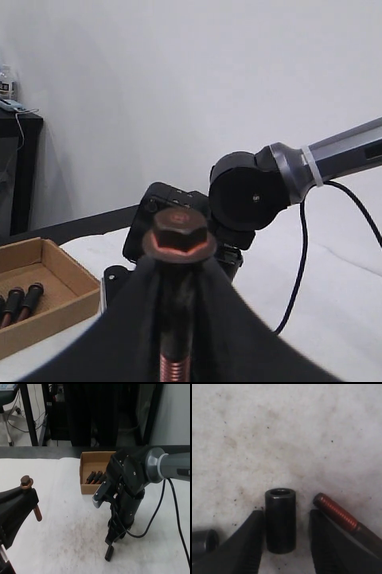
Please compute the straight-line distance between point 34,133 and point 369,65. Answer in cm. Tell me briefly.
About 117.1 cm apart.

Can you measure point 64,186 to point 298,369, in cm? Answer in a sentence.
My estimate is 144.6 cm.

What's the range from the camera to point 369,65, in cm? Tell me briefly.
68.5 cm, roughly.

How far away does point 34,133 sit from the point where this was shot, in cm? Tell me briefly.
144.6 cm.

